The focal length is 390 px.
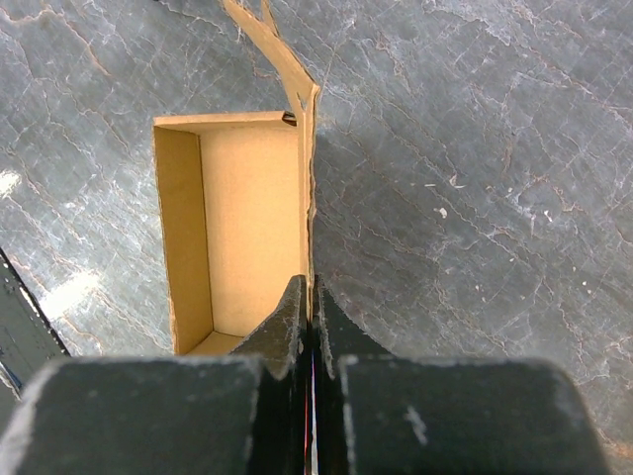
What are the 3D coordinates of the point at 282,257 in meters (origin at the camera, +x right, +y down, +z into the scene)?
(-0.024, 0.015, 0.293)

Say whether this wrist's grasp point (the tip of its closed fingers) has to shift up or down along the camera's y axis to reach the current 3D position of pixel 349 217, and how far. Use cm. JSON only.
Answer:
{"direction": "up", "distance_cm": 3.5}

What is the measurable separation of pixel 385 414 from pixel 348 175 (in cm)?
28.2

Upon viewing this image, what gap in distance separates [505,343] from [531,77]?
20.1 centimetres

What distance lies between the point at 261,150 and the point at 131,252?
0.519 ft

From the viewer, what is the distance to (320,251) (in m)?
0.314

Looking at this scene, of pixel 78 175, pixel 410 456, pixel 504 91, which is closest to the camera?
pixel 410 456

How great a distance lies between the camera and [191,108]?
318mm

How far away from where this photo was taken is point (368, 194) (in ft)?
0.999

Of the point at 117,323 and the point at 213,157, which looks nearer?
the point at 213,157

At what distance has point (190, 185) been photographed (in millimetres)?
282

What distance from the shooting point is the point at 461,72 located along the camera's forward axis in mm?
286

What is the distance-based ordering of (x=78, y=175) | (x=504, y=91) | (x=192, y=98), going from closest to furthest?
(x=504, y=91), (x=192, y=98), (x=78, y=175)

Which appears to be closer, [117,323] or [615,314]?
[615,314]

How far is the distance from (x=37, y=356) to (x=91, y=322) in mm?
68

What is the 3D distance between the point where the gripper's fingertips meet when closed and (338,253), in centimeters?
16.5

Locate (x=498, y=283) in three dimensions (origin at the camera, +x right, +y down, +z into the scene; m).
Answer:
(0.142, 0.035, 0.297)

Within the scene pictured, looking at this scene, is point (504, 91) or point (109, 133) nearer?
point (504, 91)

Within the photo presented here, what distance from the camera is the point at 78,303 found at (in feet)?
1.154

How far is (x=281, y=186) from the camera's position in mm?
278

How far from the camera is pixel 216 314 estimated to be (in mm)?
316

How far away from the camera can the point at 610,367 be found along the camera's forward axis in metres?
0.292

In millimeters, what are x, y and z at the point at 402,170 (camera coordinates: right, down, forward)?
(67, -52, 299)

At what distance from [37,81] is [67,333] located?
22.8 centimetres

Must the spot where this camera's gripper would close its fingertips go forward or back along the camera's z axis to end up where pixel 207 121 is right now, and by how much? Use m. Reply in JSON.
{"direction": "forward", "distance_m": 0.085}

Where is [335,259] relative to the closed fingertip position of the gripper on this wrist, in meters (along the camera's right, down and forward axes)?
(0.019, -0.001, 0.164)

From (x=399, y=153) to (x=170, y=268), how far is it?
0.191 m
